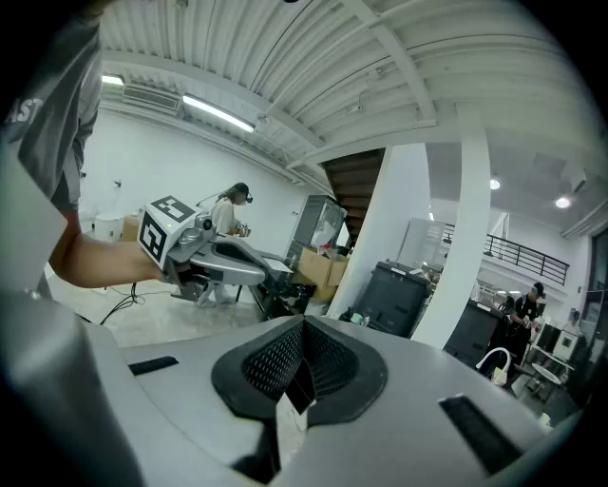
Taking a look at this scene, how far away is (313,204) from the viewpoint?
7.603ft

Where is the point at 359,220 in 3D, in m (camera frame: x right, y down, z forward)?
(1.251, -0.534, 3.092)

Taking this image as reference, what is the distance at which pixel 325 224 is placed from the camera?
2.237 m

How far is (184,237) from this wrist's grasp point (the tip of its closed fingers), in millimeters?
193

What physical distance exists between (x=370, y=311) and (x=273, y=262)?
121.4cm

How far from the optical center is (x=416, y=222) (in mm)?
1988

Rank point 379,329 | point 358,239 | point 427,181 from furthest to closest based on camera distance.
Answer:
point 427,181 → point 358,239 → point 379,329

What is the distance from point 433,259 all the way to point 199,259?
100.54 inches

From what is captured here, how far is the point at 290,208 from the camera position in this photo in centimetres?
379.9

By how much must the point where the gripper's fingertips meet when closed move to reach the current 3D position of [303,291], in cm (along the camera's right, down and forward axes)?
(0.1, 42.4, 128.4)

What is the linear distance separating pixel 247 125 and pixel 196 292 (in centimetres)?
239.6

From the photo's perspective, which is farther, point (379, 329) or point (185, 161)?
point (185, 161)

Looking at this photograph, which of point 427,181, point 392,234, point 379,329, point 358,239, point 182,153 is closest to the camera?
point 379,329

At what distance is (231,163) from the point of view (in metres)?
2.733

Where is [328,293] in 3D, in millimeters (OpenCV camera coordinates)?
(264, 545, 1514)

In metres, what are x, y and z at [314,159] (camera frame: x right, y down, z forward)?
(0.195, -1.533, 2.377)

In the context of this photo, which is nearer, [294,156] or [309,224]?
[309,224]

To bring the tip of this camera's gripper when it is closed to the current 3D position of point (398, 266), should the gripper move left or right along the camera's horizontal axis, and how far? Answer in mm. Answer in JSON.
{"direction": "right", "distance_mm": 874}

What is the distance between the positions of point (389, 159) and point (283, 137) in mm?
1975

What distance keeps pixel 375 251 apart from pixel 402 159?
1.310 metres

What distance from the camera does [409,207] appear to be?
1.990 metres

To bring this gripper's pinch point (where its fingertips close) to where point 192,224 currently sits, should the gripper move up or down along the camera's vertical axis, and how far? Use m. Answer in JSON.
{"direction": "up", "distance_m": 0.085}

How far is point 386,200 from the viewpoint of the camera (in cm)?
147.2

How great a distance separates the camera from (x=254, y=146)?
2.934 m

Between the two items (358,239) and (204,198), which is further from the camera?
(204,198)

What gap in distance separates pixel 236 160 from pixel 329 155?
6.853 feet

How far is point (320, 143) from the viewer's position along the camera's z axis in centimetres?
207.2
